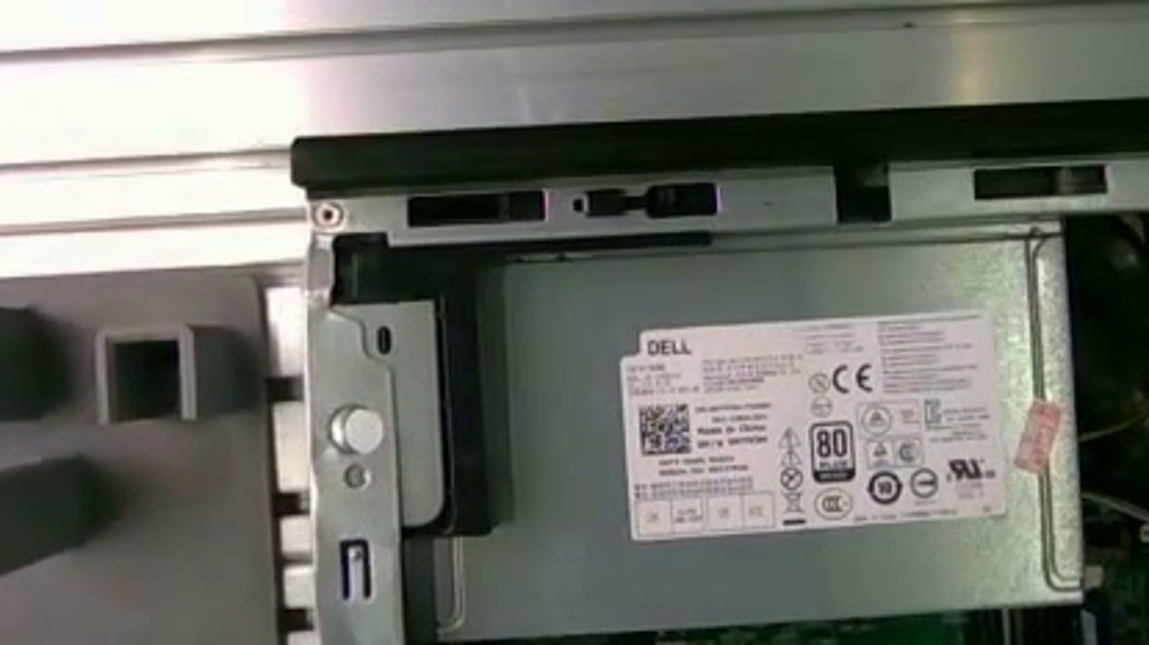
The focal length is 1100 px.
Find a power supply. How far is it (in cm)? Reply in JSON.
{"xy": [762, 438], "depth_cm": 22.3}
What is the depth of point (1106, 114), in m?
0.21
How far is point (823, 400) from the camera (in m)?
0.22
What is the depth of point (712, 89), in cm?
38.5
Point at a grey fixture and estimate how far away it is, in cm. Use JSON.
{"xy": [128, 635], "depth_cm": 36.9}
